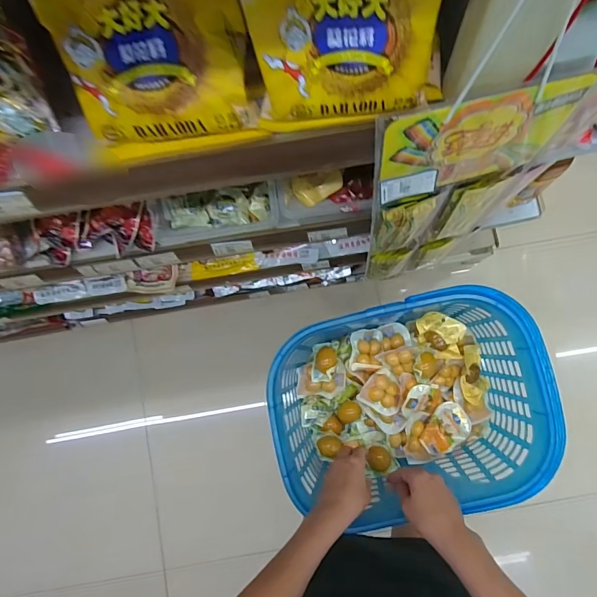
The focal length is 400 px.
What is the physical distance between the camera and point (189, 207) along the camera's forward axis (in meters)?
0.587

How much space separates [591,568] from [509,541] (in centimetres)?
27.8

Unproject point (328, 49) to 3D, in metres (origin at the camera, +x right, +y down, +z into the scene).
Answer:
(0.023, -0.178, 0.292)

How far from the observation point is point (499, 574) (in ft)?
1.257

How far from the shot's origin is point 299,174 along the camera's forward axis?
57.9cm

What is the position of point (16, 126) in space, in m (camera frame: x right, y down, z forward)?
(-0.209, -0.129, 0.337)

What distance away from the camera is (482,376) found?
700 millimetres

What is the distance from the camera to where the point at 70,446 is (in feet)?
5.620

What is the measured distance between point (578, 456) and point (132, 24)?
5.656ft

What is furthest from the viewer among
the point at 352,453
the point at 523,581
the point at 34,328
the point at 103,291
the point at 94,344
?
the point at 94,344

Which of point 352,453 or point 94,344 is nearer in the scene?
point 352,453

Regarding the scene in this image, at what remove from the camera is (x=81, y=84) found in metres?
0.328

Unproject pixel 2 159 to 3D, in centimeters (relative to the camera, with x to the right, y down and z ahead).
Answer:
(-24.1, -11.5, 37.1)

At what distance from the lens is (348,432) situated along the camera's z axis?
0.728 m

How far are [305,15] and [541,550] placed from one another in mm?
1873

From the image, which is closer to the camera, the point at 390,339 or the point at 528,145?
the point at 528,145

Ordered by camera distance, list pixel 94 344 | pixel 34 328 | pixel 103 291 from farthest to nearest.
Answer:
pixel 94 344 → pixel 34 328 → pixel 103 291

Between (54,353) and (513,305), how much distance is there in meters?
1.698

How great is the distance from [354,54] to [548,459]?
0.553 m

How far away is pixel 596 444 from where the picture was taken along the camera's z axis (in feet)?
4.263

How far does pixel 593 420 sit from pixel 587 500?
29.2 cm

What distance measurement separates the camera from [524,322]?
53.9cm

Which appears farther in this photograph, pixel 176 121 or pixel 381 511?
pixel 381 511
